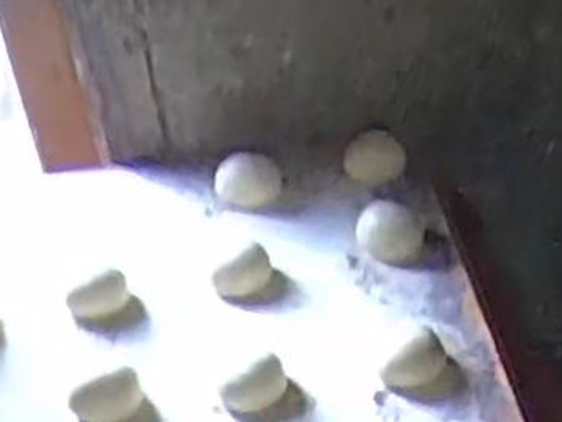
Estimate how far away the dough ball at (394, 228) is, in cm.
75.3
